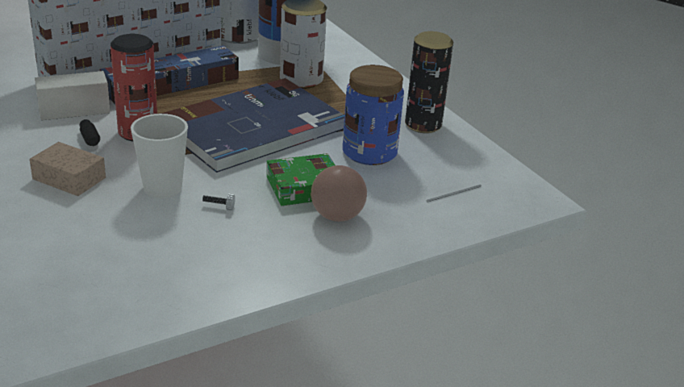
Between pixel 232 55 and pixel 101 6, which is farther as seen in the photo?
pixel 232 55

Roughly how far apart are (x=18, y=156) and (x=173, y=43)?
325 mm

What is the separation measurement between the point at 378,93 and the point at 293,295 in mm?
304

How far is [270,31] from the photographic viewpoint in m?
1.38

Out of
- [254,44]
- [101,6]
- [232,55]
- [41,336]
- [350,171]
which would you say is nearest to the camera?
[41,336]

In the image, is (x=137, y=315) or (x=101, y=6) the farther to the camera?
(x=101, y=6)

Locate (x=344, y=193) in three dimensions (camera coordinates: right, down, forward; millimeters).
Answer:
(3, 0, 1005)

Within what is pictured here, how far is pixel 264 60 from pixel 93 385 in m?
0.98

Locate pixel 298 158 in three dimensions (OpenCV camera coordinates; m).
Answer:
(-0.055, -0.044, 1.114)

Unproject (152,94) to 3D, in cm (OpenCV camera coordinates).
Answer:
(-24.6, -12.8, 114.9)

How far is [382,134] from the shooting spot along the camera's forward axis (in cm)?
113.1

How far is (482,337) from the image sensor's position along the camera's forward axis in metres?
2.22

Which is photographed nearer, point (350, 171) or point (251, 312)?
point (251, 312)

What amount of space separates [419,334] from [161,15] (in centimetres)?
118.6

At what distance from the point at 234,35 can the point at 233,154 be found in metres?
0.39

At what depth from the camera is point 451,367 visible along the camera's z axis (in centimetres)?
212.6

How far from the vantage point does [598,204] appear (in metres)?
2.78

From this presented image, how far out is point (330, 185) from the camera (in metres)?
1.01

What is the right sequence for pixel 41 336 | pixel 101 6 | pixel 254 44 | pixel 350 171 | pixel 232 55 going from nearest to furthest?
pixel 41 336, pixel 350 171, pixel 101 6, pixel 232 55, pixel 254 44

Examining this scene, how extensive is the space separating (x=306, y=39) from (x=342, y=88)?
0.10 metres

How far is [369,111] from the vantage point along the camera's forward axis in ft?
3.65

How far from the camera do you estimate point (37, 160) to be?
106.4cm

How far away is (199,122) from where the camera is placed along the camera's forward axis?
3.898ft
